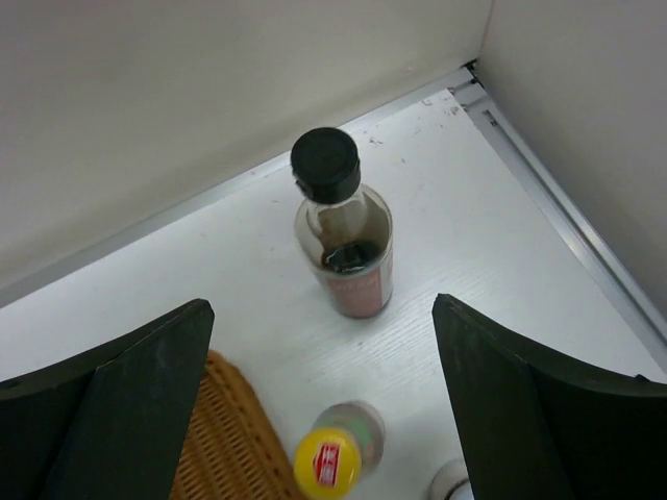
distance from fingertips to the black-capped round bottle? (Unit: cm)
Roughly 8.5 cm
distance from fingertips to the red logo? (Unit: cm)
Roughly 9.4 cm
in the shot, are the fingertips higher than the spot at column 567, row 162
No
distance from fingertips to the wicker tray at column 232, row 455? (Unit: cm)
Roughly 29.0 cm
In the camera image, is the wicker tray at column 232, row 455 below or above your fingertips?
Below
